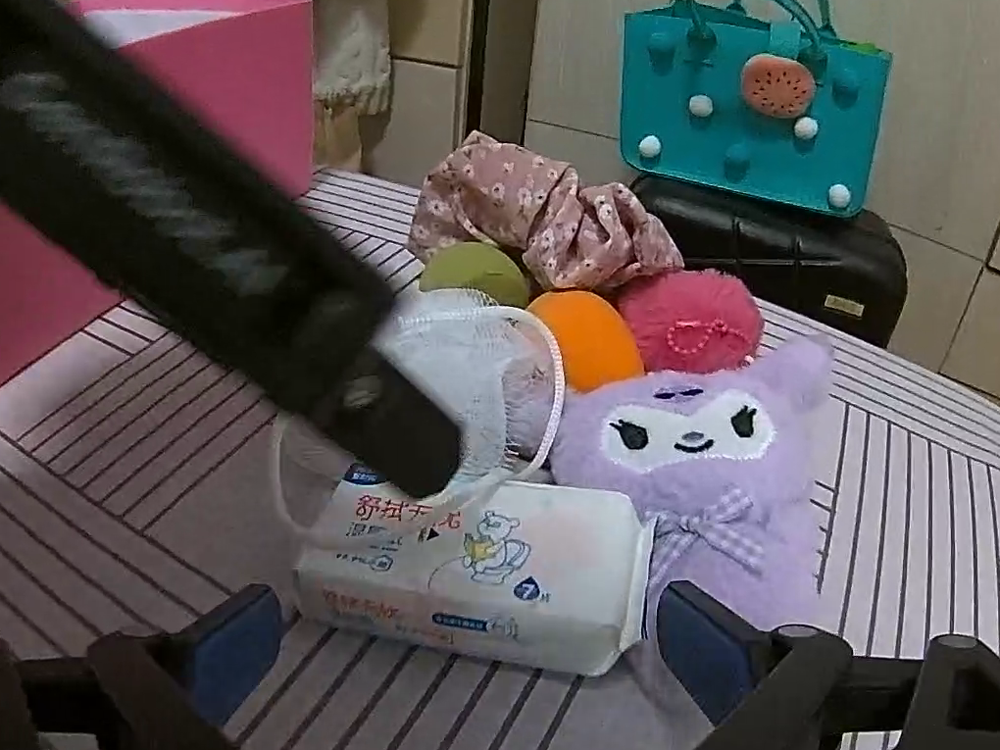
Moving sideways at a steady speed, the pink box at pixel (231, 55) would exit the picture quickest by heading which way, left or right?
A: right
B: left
B: left
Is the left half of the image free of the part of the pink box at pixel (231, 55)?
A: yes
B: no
B: no
